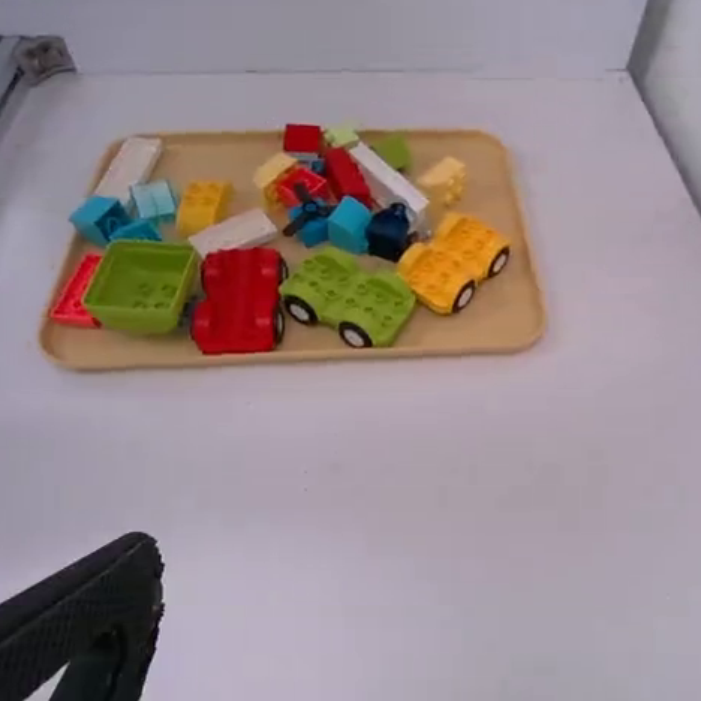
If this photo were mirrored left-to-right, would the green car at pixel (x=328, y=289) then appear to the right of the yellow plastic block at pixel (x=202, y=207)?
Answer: No.
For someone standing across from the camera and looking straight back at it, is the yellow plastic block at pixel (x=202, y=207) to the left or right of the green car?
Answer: Right.
